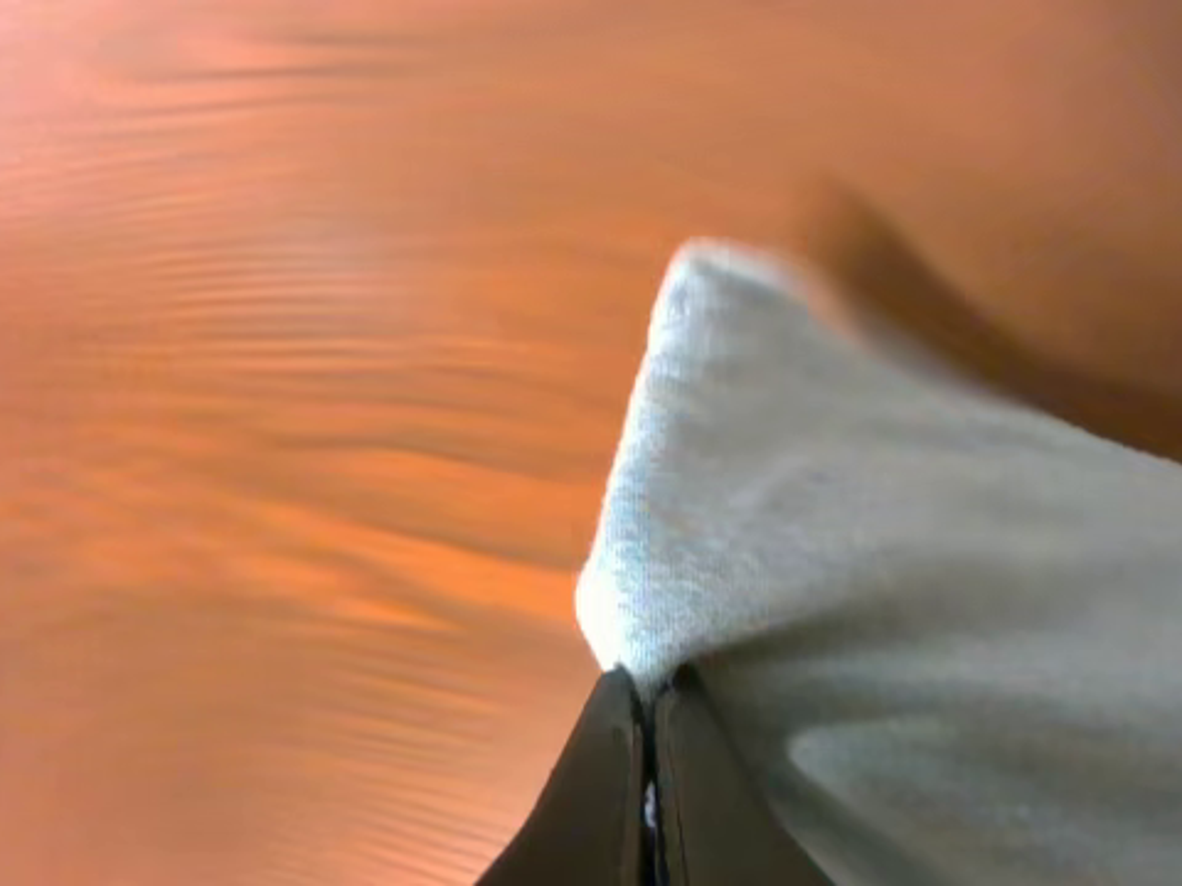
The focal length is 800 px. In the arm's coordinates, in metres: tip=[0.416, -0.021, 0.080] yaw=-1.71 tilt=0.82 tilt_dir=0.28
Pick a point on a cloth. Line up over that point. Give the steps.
Cloth: pixel (1069, 673)
Where the gripper would land: (801, 713)
Offset right in the image ~ 0.052 m
Offset up in the image ~ 0.008 m
Image right, in the arm's axes = (cos(yaw), sin(yaw)) = (cos(-1.71), sin(-1.71)) = (-0.139, -0.990)
Image up, in the arm's axes = (-sin(yaw), cos(yaw)) = (0.990, -0.139)
Move = offset right * image right + offset up * image up = 0.052 * (-0.139, -0.990) + 0.008 * (0.990, -0.139) = (0.001, -0.053) m
New position = tip + move = (0.416, -0.021) + (0.001, -0.053) = (0.417, -0.074) m
Distance to move = sqrt(0.001**2 + (-0.053)**2) = 0.053 m
Lined up before the move (within 0.02 m)? 0.053 >= 0.02, so no
